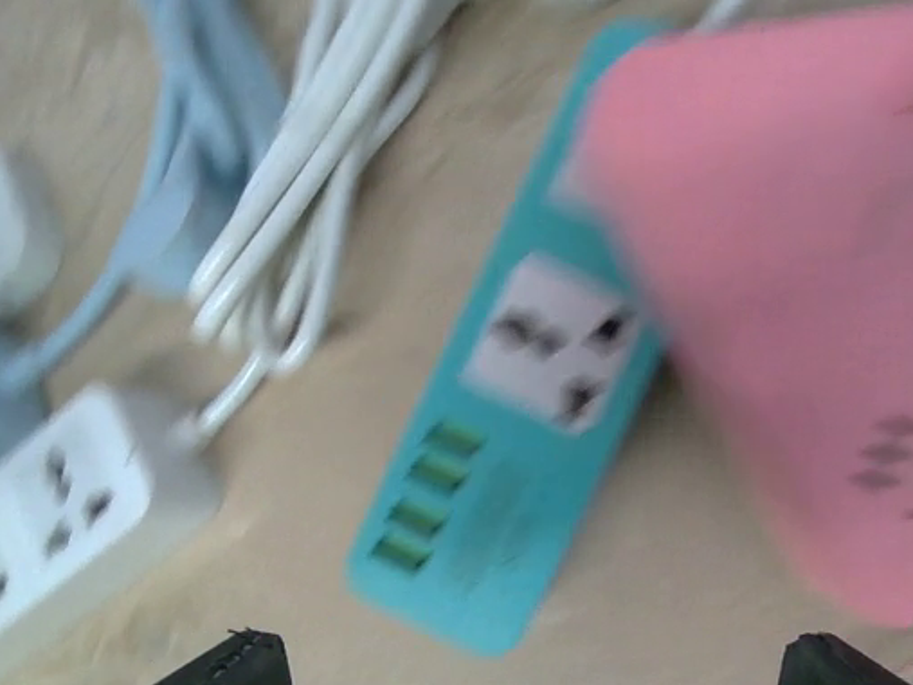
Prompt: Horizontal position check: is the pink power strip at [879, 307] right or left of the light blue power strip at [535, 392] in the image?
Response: right

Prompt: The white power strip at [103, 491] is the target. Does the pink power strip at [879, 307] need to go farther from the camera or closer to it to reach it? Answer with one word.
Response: farther

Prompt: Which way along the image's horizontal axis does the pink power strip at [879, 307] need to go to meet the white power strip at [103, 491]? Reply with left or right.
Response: left

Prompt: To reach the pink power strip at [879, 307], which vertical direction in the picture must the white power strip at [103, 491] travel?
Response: up

